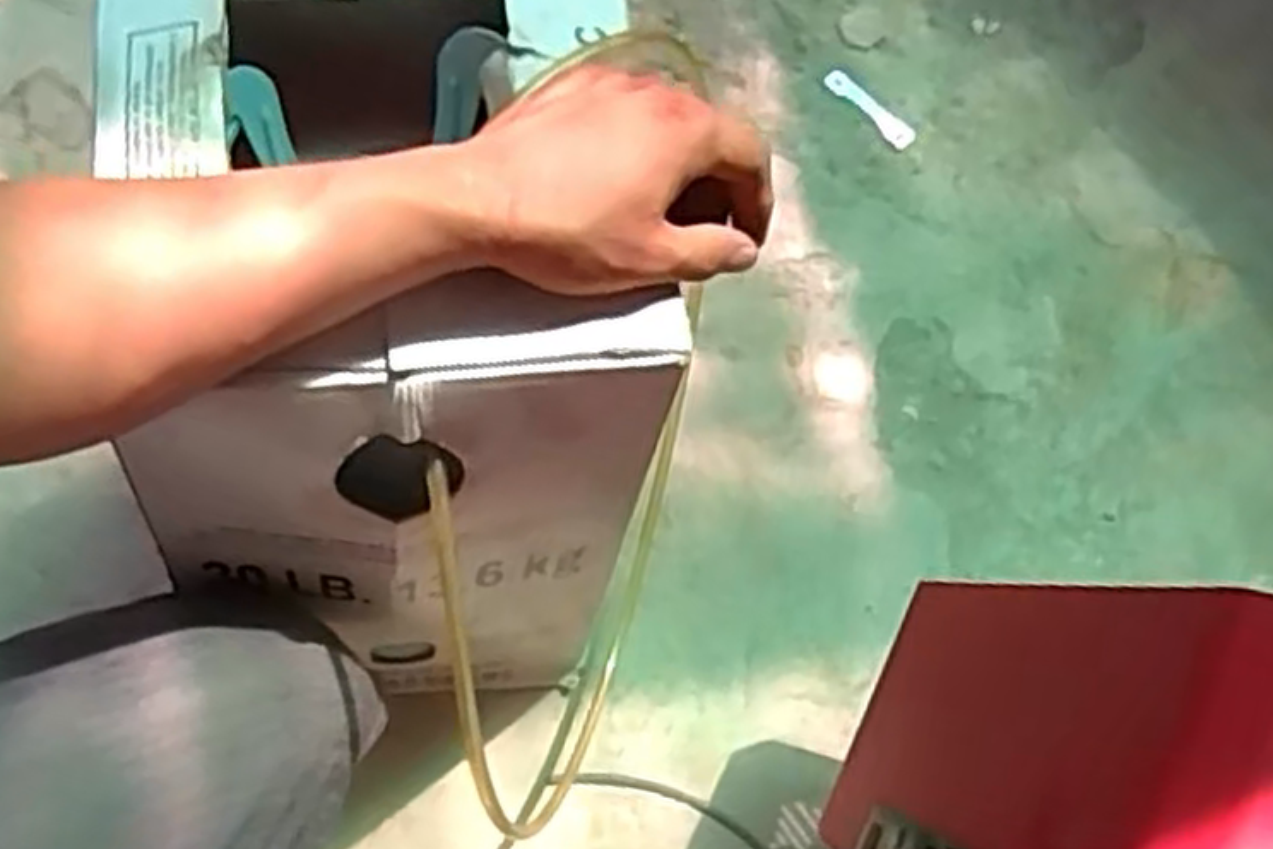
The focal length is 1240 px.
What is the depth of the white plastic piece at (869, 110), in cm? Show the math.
Edges: (827, 71), (912, 147)
True size: about 9.7 cm
Apparent size = sqrt((912 - 827)^2 + (147 - 71)^2) = 114 px
Distance = focal length * true size / apparent size = 1240 * 9.7 / 114 = 105.5 cm
